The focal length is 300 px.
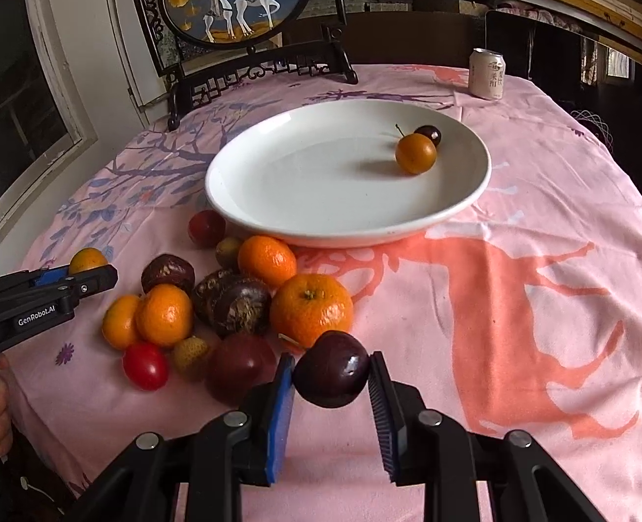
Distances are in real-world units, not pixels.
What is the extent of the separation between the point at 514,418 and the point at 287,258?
159 mm

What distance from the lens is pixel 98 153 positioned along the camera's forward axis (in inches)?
41.90

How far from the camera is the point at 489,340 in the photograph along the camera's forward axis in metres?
0.148

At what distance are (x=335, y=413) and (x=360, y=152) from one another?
0.247m

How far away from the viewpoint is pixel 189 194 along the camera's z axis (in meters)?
0.308

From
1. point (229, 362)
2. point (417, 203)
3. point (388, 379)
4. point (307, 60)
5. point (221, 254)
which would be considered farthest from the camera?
point (307, 60)

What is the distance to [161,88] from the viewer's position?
1.288 m

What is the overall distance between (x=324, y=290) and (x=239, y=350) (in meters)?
0.052

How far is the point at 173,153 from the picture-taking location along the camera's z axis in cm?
42.1

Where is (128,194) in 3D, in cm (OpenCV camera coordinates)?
(-27.0, -9.7, 35.7)

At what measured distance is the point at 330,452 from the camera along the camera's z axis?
0.403ft

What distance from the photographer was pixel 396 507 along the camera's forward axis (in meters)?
0.095

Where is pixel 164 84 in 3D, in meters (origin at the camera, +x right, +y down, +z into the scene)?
(-0.860, -0.986, 1.298)

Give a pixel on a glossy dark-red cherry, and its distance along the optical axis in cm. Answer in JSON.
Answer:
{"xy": [332, 370], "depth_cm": 10.4}

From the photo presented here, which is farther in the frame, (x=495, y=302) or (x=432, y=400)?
(x=495, y=302)

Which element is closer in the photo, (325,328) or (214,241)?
(325,328)

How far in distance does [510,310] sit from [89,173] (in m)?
1.520

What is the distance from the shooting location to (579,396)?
109mm
